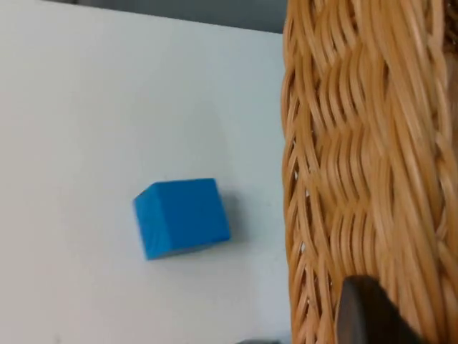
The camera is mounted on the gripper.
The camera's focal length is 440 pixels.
Find the true width of the blue cube at pixel <182, 218>.
(A) 7 cm
(B) 42 cm
(C) 13 cm
(D) 23 cm
A
